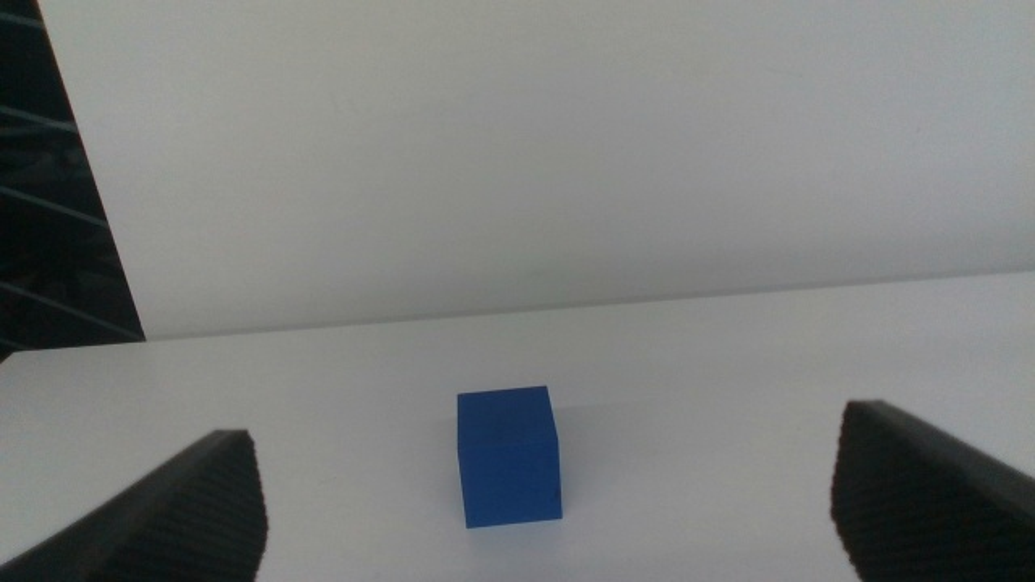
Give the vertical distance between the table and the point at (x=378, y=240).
approximately 5.3 cm
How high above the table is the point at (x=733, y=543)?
approximately 0.0 cm
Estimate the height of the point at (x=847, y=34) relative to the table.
approximately 19.2 cm
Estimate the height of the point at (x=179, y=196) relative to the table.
approximately 10.2 cm
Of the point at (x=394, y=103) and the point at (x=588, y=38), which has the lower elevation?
the point at (x=394, y=103)
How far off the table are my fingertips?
approximately 19.1 cm
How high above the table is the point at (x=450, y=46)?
approximately 20.1 cm
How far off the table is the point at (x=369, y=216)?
approximately 7.5 cm
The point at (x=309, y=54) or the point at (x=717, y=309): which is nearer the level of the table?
the point at (x=717, y=309)
